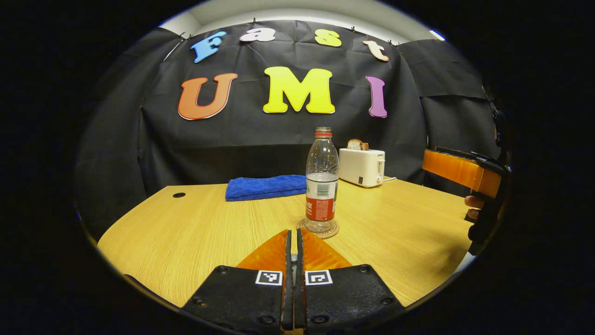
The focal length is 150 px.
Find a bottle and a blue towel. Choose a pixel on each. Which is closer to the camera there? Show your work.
Bottle: pixel (323, 156), depth ~ 23.8 cm
Blue towel: pixel (247, 189), depth ~ 47.0 cm
Depths: 23.8 < 47.0
Closer to the camera: bottle
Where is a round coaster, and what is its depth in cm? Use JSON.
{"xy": [333, 231], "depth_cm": 27.3}
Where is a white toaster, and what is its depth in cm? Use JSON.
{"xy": [360, 162], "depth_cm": 53.0}
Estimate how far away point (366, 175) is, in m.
0.512
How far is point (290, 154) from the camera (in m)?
0.662
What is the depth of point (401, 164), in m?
0.737
